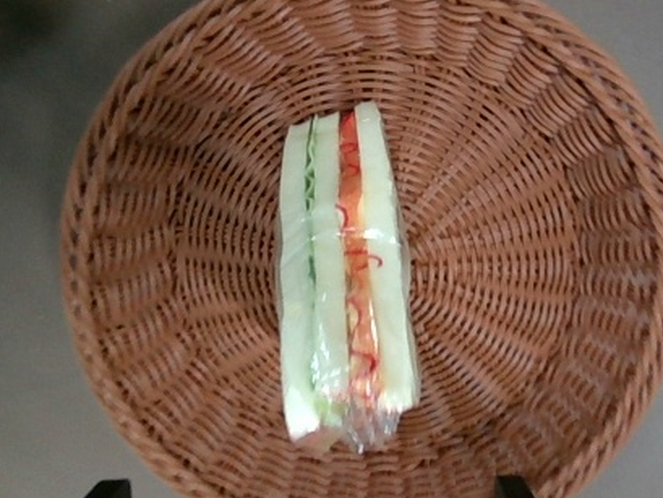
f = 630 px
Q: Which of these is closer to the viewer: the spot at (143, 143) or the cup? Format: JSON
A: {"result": null}
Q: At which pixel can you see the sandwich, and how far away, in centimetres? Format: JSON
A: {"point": [346, 281], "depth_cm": 24.7}
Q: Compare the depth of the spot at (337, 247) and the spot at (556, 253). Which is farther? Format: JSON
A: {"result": "spot at (556, 253)"}
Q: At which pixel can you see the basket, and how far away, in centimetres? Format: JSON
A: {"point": [560, 249], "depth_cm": 31.8}
